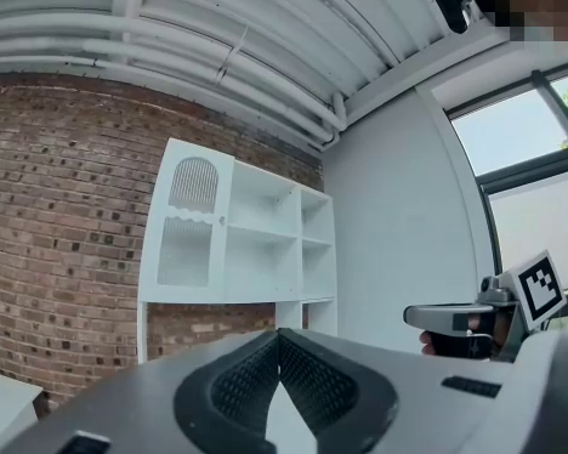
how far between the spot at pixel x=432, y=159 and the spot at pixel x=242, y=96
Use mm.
1348 mm
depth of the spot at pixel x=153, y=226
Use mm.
549 mm
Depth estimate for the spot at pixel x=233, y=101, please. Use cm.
111.0 cm
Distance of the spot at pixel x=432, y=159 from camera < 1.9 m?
yes
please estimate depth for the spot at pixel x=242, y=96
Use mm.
1132 mm
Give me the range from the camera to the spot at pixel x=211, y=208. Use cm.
69.8 cm
